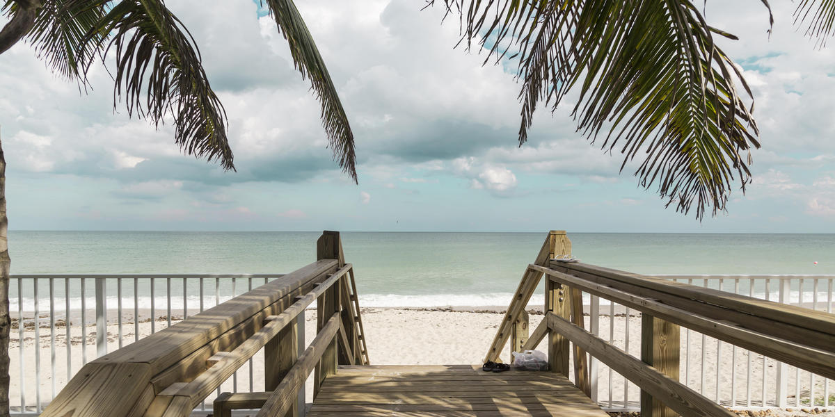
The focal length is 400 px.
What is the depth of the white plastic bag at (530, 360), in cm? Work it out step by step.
Edge pixels: (512, 361), (548, 361)
Real size ~ 28.6 cm
Apparent size = 548 - 512 = 36 px
Distance from the camera = focal length * real size / apparent size = 400 * 28.6 / 36 = 317.8 cm
